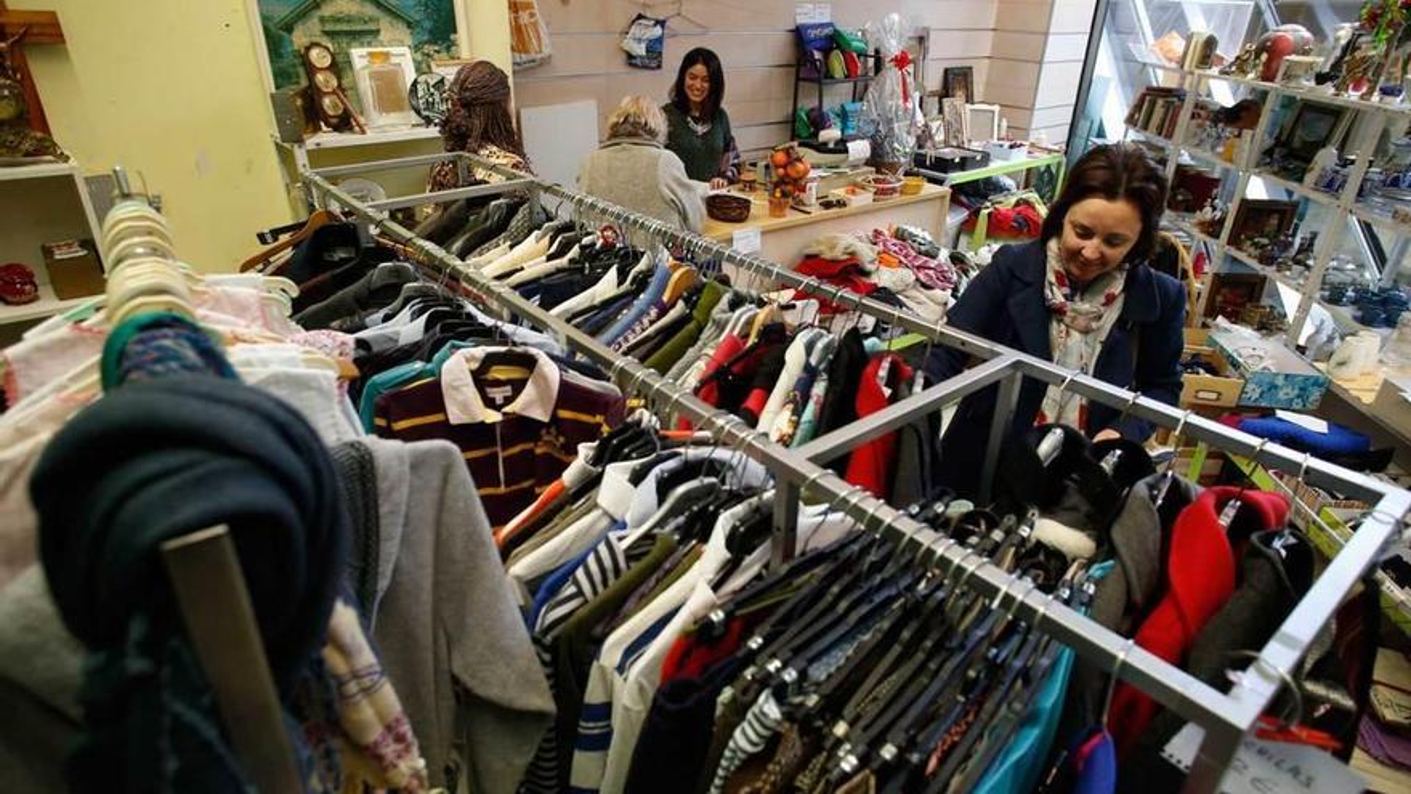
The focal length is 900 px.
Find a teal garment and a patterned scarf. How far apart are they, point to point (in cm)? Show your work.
Teal garment: pixel (401, 380), depth ≈ 147.5 cm
Patterned scarf: pixel (1078, 329), depth ≈ 186.1 cm
Gap across the image ≈ 127.6 cm
Depth gap = 186.1 - 147.5 = 38.6 cm
Total distance = sqrt(gap across the image^2 + depth gap^2) = sqrt(127.6^2 + 38.6^2) = 133.3 cm
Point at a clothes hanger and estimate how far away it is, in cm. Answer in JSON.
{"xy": [291, 239], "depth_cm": 214.3}
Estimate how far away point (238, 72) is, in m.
2.720
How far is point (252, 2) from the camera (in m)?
2.638
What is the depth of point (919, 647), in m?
1.067
